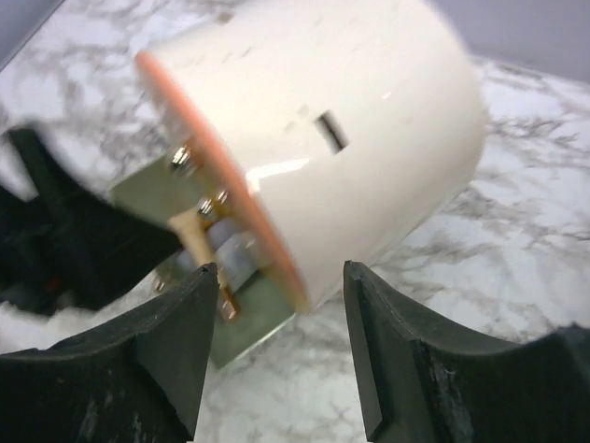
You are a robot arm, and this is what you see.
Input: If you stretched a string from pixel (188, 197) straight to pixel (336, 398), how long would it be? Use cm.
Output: 26.5 centimeters.
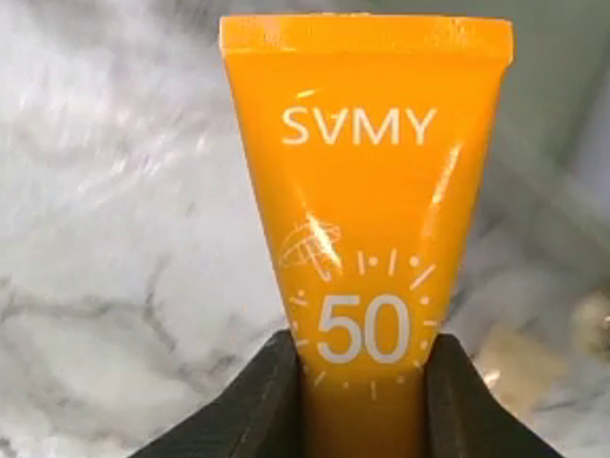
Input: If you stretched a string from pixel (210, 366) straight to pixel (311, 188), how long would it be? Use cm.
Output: 14.0 centimeters.
